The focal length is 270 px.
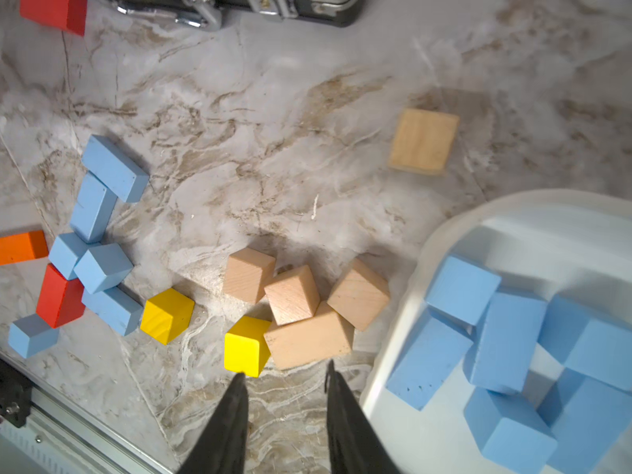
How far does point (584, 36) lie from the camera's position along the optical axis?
0.528ft

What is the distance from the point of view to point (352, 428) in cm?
7.0

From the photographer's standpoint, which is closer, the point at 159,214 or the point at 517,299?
the point at 517,299

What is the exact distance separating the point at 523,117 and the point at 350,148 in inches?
3.99

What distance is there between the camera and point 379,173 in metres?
0.191

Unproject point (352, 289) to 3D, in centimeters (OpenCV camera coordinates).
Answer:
(2.2, 3.1, 17.5)

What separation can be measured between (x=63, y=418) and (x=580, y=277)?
20.92 inches

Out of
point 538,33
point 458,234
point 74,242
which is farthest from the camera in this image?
point 74,242

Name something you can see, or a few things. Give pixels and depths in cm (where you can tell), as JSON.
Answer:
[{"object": "desk", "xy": [284, 122], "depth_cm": 19.8}, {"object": "blue blocks", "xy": [506, 340], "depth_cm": 17.3}, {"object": "orange bar", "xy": [15, 248], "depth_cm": 25.9}, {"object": "red block", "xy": [59, 294], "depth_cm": 23.5}, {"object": "tub", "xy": [591, 229]}]

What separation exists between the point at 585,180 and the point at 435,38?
0.385ft

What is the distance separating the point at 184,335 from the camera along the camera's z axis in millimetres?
247

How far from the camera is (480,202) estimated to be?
7.16 inches

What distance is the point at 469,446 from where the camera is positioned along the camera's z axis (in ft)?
0.667

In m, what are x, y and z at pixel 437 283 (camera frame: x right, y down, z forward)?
(0.069, 0.025, 0.162)

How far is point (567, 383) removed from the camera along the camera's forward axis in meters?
0.180

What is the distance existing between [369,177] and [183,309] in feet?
0.612

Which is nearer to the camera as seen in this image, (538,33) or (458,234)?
(458,234)

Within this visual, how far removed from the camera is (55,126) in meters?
0.241
